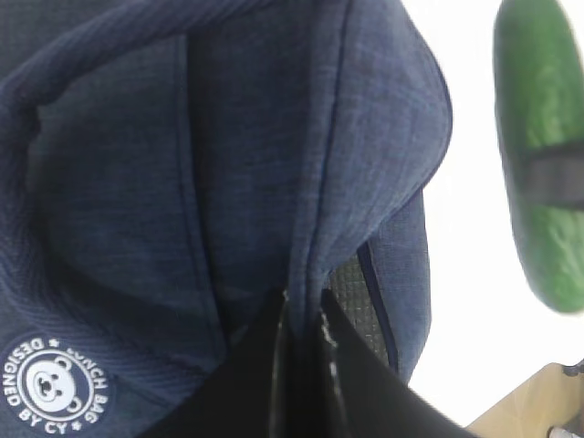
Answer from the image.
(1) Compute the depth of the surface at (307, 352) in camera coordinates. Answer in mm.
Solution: 101 millimeters
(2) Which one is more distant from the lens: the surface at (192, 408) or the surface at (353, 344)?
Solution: The surface at (353, 344)
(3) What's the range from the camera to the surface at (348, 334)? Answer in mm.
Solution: 92 millimeters
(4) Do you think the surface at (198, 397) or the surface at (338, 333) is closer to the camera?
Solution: The surface at (198, 397)
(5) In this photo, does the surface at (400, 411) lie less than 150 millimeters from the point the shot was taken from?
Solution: Yep
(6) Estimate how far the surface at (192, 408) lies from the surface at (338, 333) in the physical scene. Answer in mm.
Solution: 35 millimeters
